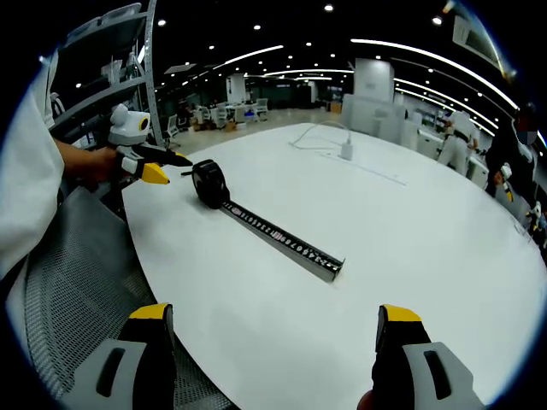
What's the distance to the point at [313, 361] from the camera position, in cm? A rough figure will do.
13 cm.

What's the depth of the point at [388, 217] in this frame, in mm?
305 mm.

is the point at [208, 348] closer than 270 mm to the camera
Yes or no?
Yes.

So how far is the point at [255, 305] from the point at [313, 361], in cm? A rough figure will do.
9 cm.

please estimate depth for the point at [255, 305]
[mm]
187 mm.

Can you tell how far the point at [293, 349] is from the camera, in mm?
145 mm.

